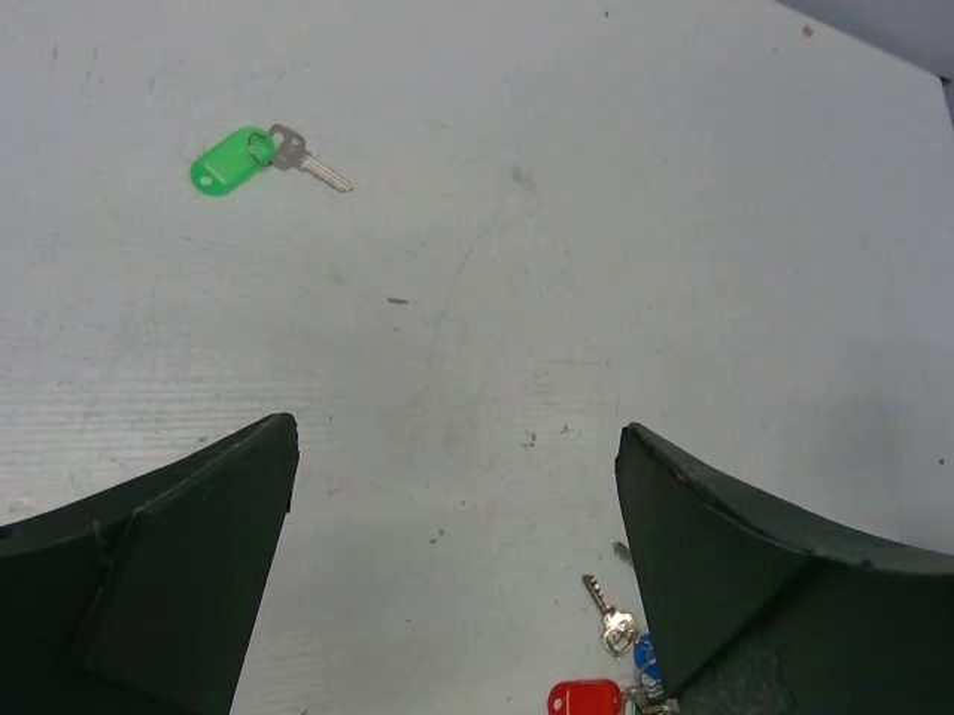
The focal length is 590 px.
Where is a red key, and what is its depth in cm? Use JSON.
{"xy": [598, 693], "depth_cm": 32.9}
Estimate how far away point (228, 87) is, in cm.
31.6
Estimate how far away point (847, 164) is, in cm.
57.4
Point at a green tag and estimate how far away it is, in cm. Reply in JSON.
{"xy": [246, 149], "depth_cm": 31.0}
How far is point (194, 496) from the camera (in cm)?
9.6
